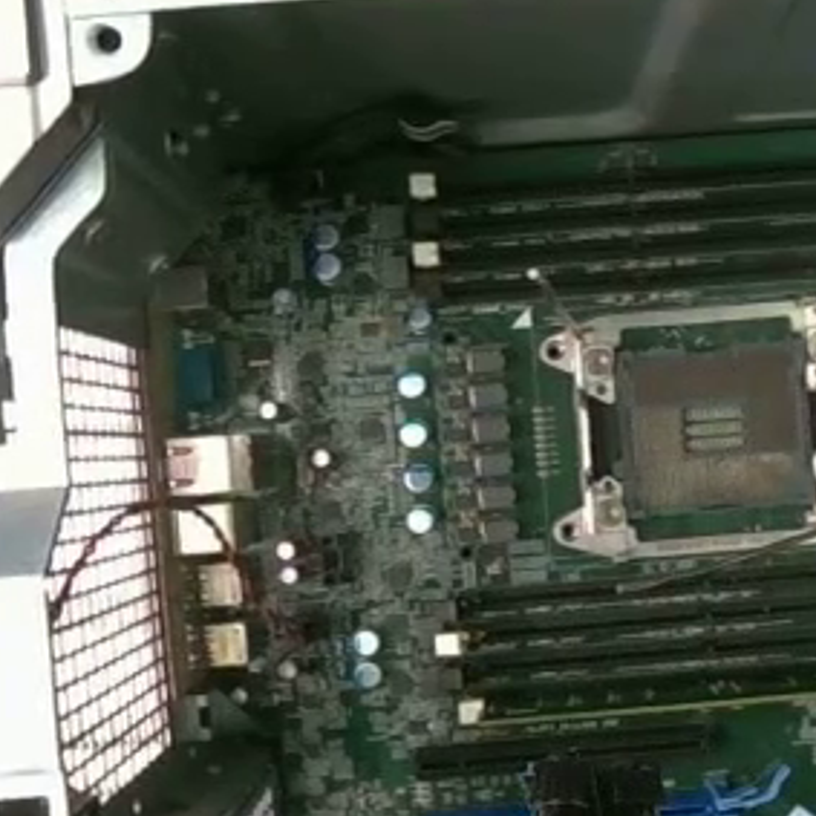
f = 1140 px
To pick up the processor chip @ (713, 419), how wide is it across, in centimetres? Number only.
5.8
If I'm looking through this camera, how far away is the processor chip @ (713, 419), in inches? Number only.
13.9
